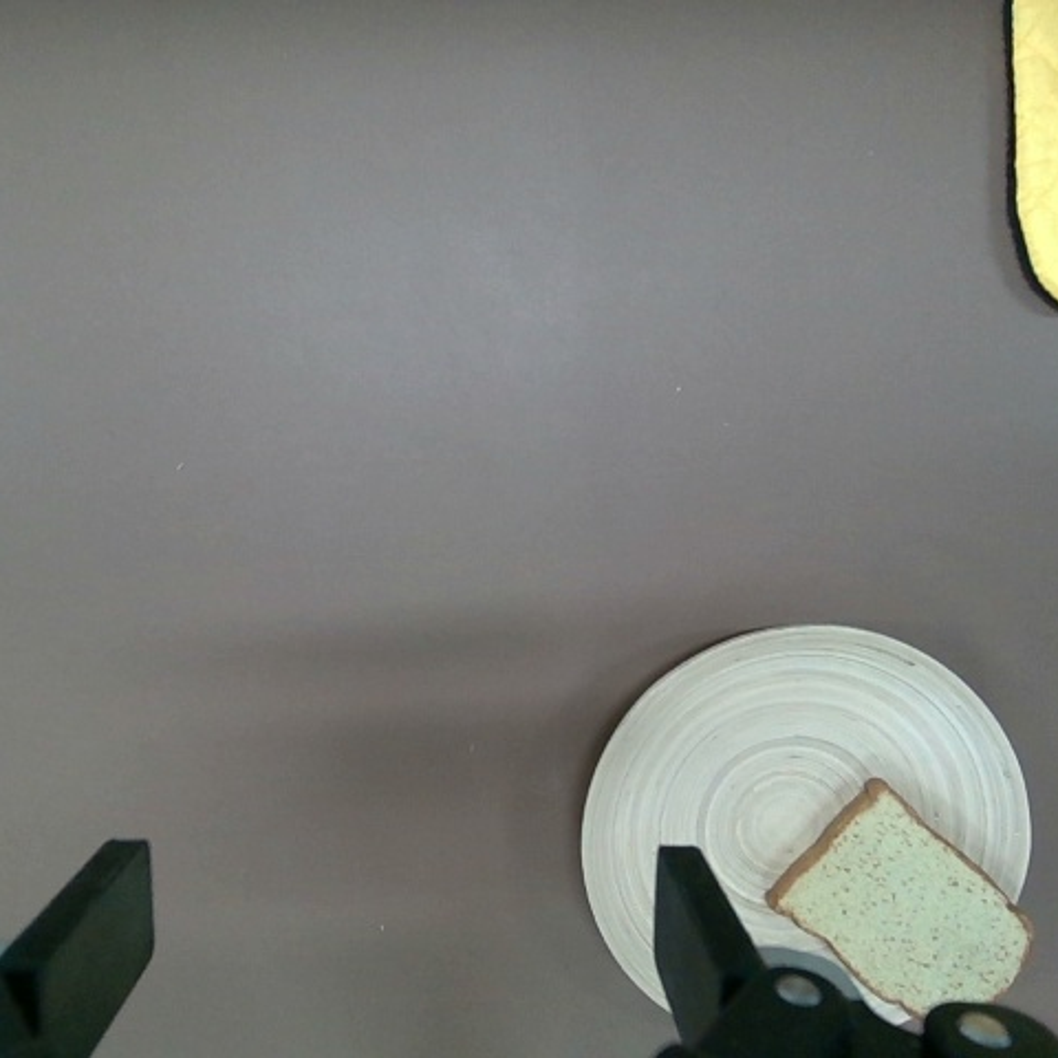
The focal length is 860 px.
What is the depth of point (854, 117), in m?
0.541
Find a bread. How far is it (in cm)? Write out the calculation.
Pixel: (911, 915)
Opposite edges: (854, 975), (962, 856)
Apparent size = √((962 − 854)² + (975 − 856)²) = 161 px
Physical size ≈ 10.8 cm
Distance = focal length × physical size / apparent size = 860 × 10.8 / 161 = 57.7 cm
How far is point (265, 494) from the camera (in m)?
0.578
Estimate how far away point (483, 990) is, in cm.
61.9
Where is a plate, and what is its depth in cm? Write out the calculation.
Pixel: (735, 759)
Opposite edges: (585, 868), (1001, 730)
Apparent size = √((1001 − 585)² + (868 − 730)²) = 438 px
Physical size ≈ 28.6 cm
Distance = focal length × physical size / apparent size = 860 × 28.6 / 438 = 56.2 cm
